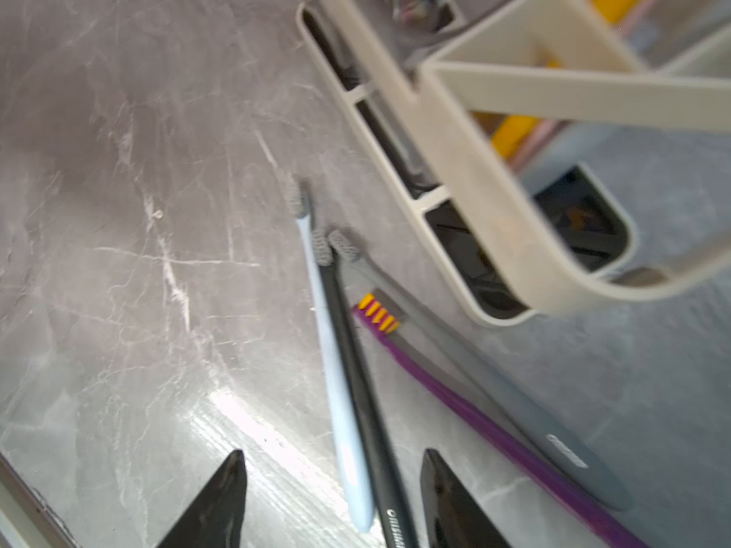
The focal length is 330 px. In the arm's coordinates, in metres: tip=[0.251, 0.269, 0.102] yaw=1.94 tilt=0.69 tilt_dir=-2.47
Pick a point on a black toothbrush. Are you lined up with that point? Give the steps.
Black toothbrush: at (362, 400)
Going straight down, the gripper lands at: (372, 413)
Gap right in the picture ≈ -0.006 m
Gap up in the picture ≈ 0.007 m
Picture right, in the arm's axes = (cos(yaw), sin(yaw)) = (cos(1.94), sin(1.94)) = (-0.361, 0.933)
Picture up, in the arm's axes = (-sin(yaw), cos(yaw)) = (-0.933, -0.361)
Move = gap right × picture right + gap up × picture up = -0.006 × (-0.361, 0.933) + 0.007 × (-0.933, -0.361) = (-0.004, -0.008) m
Target = tip + move = (0.251, 0.269) + (-0.004, -0.008) = (0.247, 0.261) m
Length of the move = √((-0.004)² + (-0.008)²) = 0.009 m
Lined up (within 0.02 m)? 0.009 < 0.02, so yes
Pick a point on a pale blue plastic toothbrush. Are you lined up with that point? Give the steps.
Pale blue plastic toothbrush: at (332, 360)
Going straight down, the gripper lands at: (372, 413)
Gap right in the picture ≈ -0.024 m
Gap up in the picture ≈ 0.026 m
Picture right, in the arm's axes = (cos(yaw), sin(yaw)) = (cos(1.94), sin(1.94)) = (-0.361, 0.933)
Picture up, in the arm's axes = (-sin(yaw), cos(yaw)) = (-0.933, -0.361)
Move = gap right × picture right + gap up × picture up = -0.024 × (-0.361, 0.933) + 0.026 × (-0.933, -0.361) = (-0.016, -0.032) m
Target = tip + move = (0.251, 0.269) + (-0.016, -0.032) = (0.235, 0.237) m
Length of the move = √((-0.016)² + (-0.032)²) = 0.036 m
Lined up (within 0.02 m)? 0.036 ≥ 0.02, so no
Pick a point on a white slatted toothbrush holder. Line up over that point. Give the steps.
White slatted toothbrush holder: at (482, 190)
Going straight down, the gripper lands at: (372, 413)
Gap right in the picture ≈ 0.041 m
Gap up in the picture ≈ 0.070 m
Picture right, in the arm's axes = (cos(yaw), sin(yaw)) = (cos(1.94), sin(1.94)) = (-0.361, 0.933)
Picture up, in the arm's axes = (-sin(yaw), cos(yaw)) = (-0.933, -0.361)
Move = gap right × picture right + gap up × picture up = 0.041 × (-0.361, 0.933) + 0.070 × (-0.933, -0.361) = (-0.080, 0.013) m
Target = tip + move = (0.251, 0.269) + (-0.080, 0.013) = (0.171, 0.282) m
Length of the move = √((-0.080)² + 0.013²) = 0.081 m
Lined up to begin with (within 0.02 m)? 0.081 ≥ 0.02, so no
